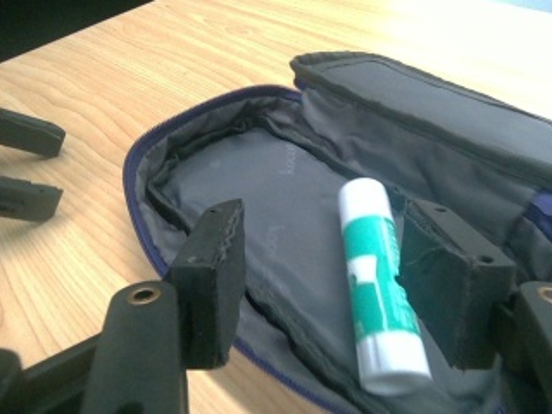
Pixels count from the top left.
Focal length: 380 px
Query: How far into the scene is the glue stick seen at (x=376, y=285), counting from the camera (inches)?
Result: About 5.9 in.
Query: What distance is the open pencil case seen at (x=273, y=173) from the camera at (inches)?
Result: About 9.1 in.
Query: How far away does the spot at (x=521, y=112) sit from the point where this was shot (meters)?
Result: About 0.223 m.
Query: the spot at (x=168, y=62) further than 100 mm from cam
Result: Yes.
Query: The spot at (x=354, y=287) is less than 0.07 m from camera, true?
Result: No.
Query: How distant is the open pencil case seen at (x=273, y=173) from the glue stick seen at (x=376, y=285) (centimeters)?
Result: About 10.5 cm.
